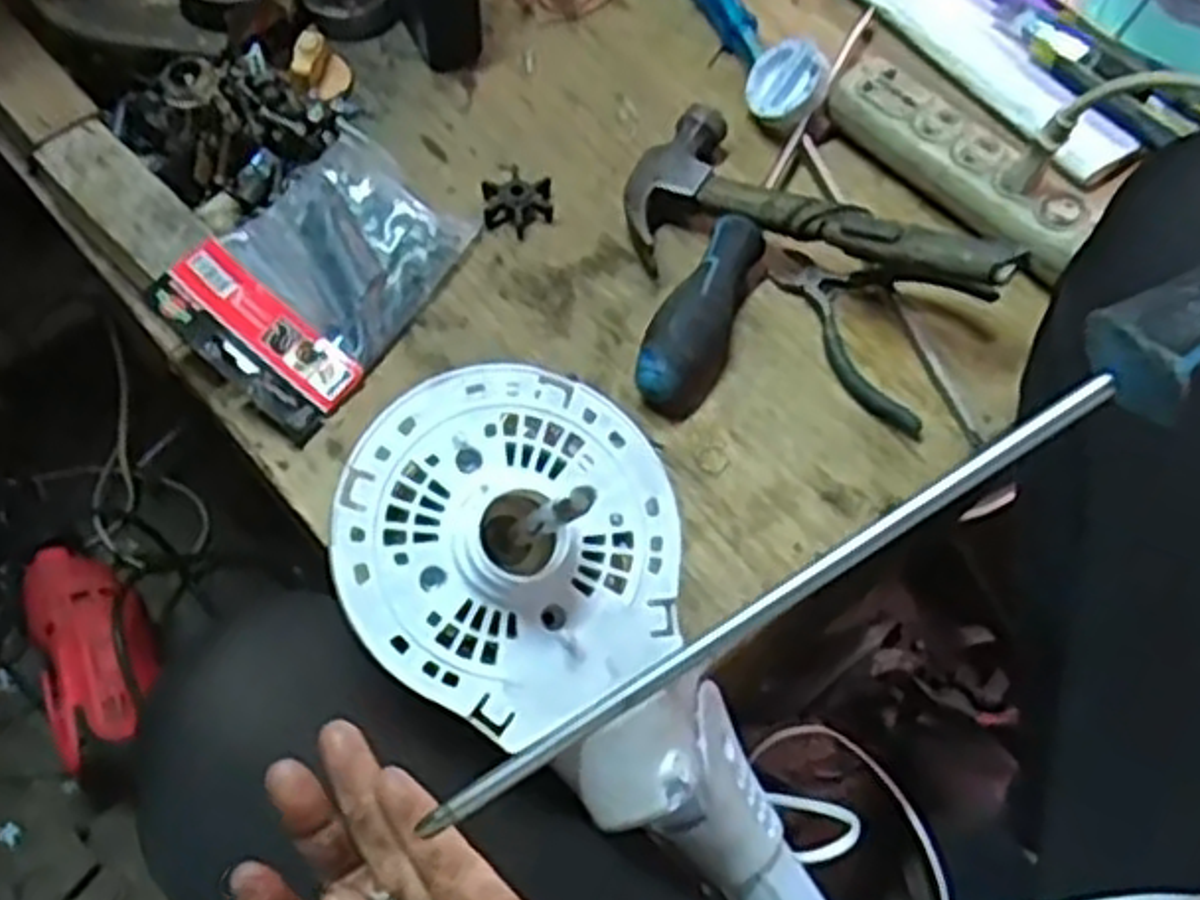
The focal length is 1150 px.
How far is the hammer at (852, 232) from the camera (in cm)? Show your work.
Edges: (654, 146), (993, 301)
Actual size across the view ≈ 18.8 cm
Size in pixels = sqrt((993 - 654)^2 + (301 - 146)^2) = 373 px
Distance from the camera = focal length * actual size / size in pixels = 1150 * 18.8 / 373 = 58.0 cm
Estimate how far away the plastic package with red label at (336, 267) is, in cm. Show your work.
Edges: (403, 180), (219, 376)
Actual size across the view ≈ 13.7 cm
Size in pixels = sqrt((403 - 219)^2 + (376 - 180)^2) = 269 px
Distance from the camera = focal length * actual size / size in pixels = 1150 * 13.7 / 269 = 58.6 cm
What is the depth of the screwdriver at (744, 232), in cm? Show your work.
Edges: (689, 113), (911, 436)
Actual size across the view ≈ 21.2 cm
Size in pixels = sqrt((911 - 689)^2 + (436 - 113)^2) = 392 px
Distance from the camera = focal length * actual size / size in pixels = 1150 * 21.2 / 392 = 62.2 cm
